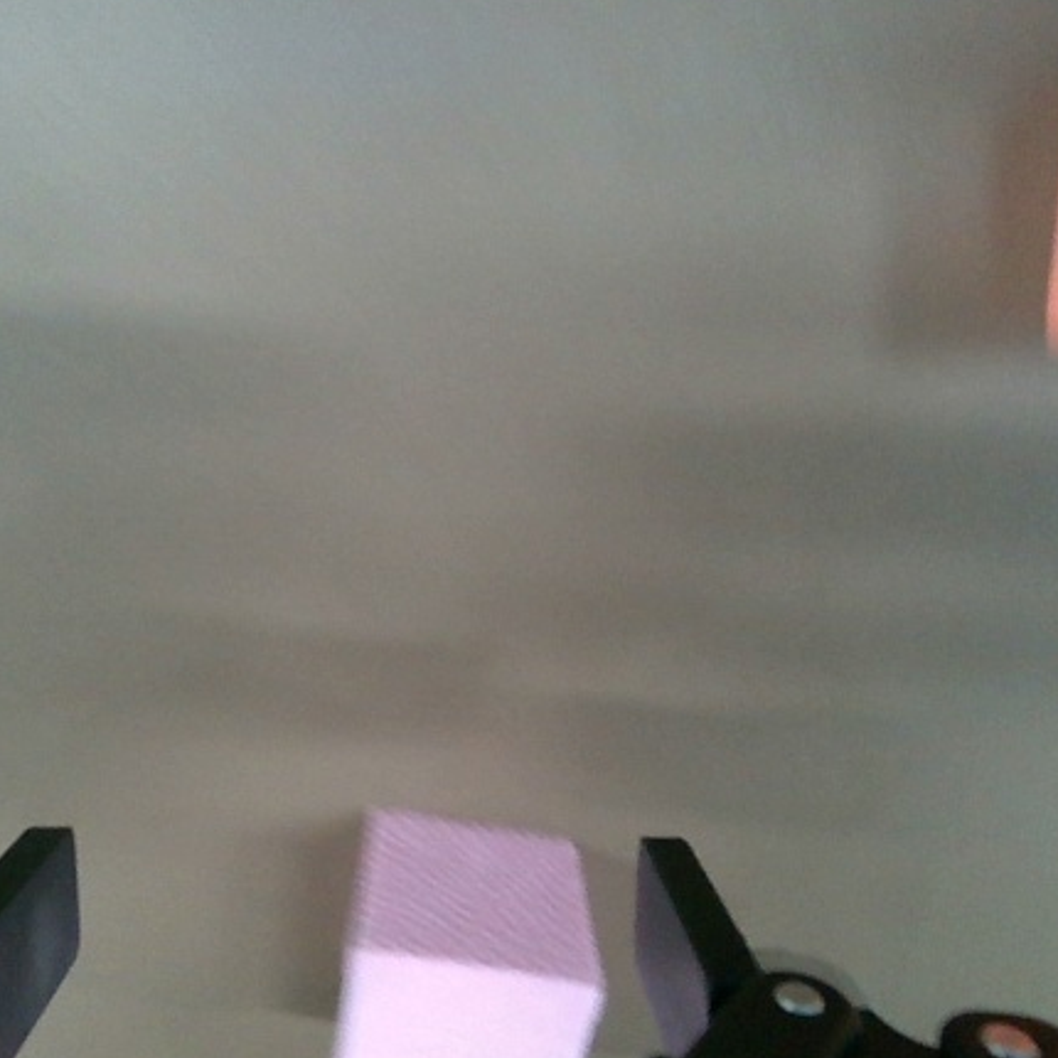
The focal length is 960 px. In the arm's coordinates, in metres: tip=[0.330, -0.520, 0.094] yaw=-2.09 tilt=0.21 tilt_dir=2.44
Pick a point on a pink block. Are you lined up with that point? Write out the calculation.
Pink block: pixel (473, 958)
Spot straight below the gripper: (394, 642)
Offset right in the picture ≈ 0.021 m
Offset up in the picture ≈ -0.063 m
Picture right, in the arm's axes = (cos(yaw), sin(yaw)) = (cos(-2.09), sin(-2.09)) = (-0.496, -0.868)
Picture up, in the arm's axes = (-sin(yaw), cos(yaw)) = (0.868, -0.496)
Move = offset right · picture right + offset up · picture up = 0.021 · (-0.496, -0.868) + (-0.063) · (0.868, -0.496) = (-0.065, 0.013) m
Target = tip + move = (0.330, -0.520) + (-0.065, 0.013) = (0.265, -0.507) m
Distance to move = √((-0.065)² + 0.013²) = 0.066 m
Lined up (within 0.02 m)? 0.066 ≥ 0.02, so no
